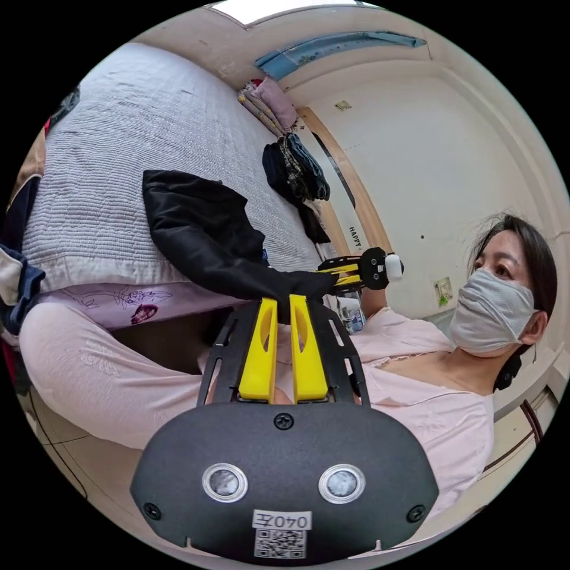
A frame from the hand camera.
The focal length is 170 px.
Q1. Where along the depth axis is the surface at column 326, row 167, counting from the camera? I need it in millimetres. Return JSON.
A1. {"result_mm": 1459}

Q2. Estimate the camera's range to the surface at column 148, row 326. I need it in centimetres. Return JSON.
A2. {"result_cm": 27}

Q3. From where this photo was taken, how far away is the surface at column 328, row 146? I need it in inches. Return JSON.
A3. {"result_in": 57}

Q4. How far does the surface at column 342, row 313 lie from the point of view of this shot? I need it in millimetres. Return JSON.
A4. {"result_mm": 1256}

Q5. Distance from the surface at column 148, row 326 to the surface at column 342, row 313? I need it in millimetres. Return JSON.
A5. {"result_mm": 1225}

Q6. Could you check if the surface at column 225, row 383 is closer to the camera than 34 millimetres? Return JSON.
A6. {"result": false}

